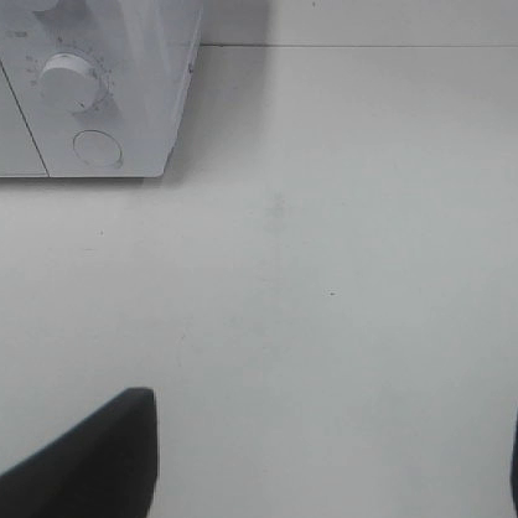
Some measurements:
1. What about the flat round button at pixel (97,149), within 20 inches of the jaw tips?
Yes.
